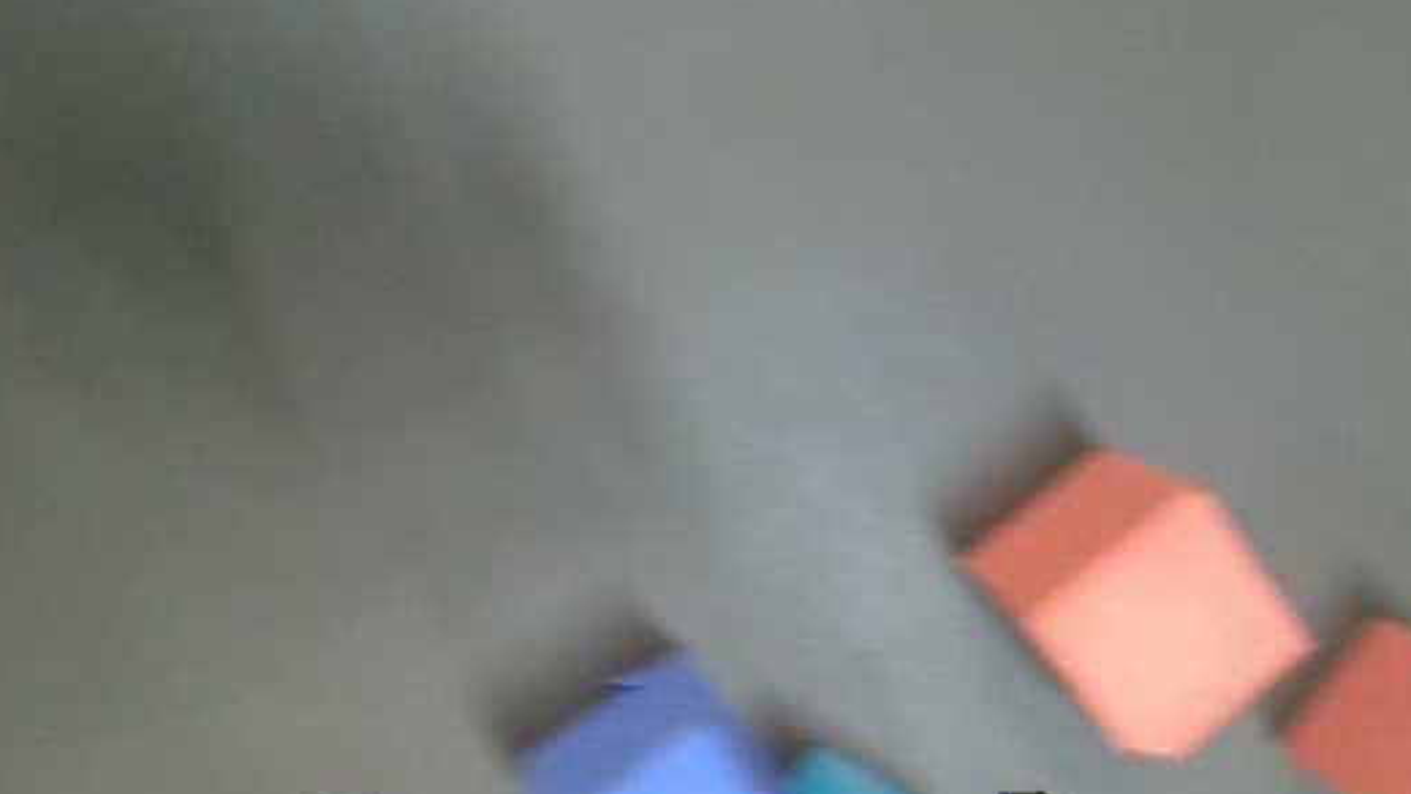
Does the orange block at pixel (1124, 572) fit in 1.4 in of space side to side?
a: Yes
b: No
b
Please tell me the depth of the orange block at pixel (1124, 572) as seen from the camera.
a: 7.4 in
b: 17.1 in
c: 4.9 in
d: 11.3 in
d
